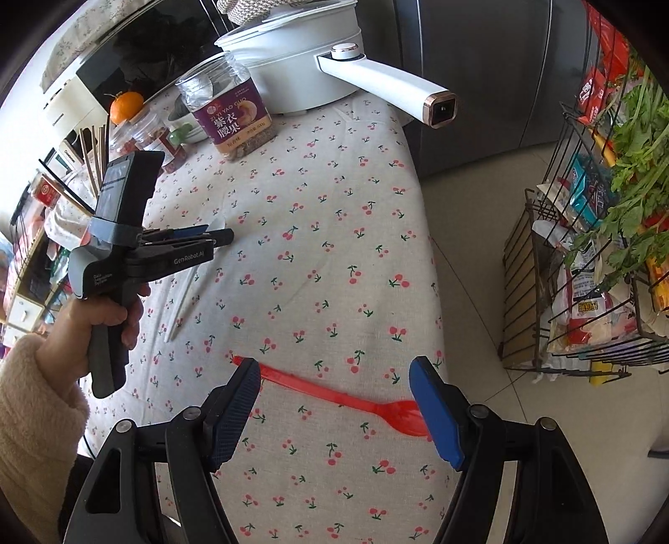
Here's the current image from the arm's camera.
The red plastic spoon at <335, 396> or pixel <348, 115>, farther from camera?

Comparing pixel <348, 115> and the red plastic spoon at <335, 396>, the more distant object is pixel <348, 115>.

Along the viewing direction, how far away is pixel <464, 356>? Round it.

Measured from the camera, pixel <464, 356> is 47 centimetres away.

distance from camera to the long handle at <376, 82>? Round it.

The camera is separated from the long handle at <376, 82> by 19 centimetres.

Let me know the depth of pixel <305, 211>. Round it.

In this image, the depth of pixel <305, 211> is roughly 27 centimetres.

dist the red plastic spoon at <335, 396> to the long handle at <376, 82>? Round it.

The real-world distance between the red plastic spoon at <335, 396> and the long handle at <376, 82> is approximately 30 centimetres.

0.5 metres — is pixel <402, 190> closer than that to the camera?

yes

